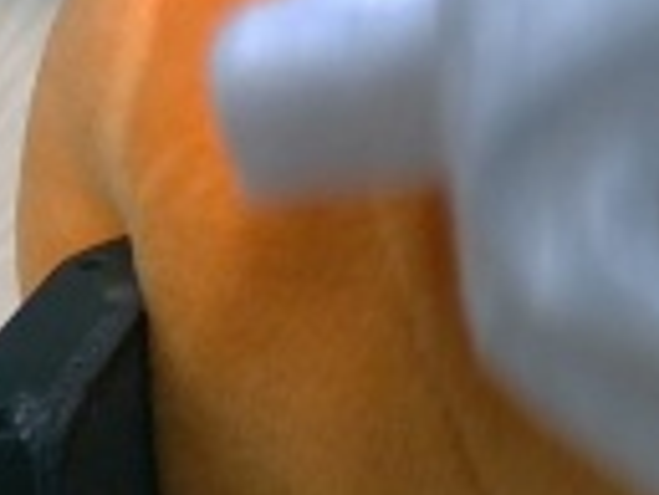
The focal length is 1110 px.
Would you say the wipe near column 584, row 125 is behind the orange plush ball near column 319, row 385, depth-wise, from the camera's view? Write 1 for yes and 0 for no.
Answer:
0
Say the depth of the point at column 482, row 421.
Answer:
Close to 7.3 cm.
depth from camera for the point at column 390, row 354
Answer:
Somewhere near 7.3 cm.
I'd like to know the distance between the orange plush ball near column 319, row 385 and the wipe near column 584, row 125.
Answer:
approx 3.6 cm
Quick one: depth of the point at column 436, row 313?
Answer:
7.2 cm or so.
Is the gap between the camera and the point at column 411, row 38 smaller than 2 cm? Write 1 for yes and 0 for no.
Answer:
0
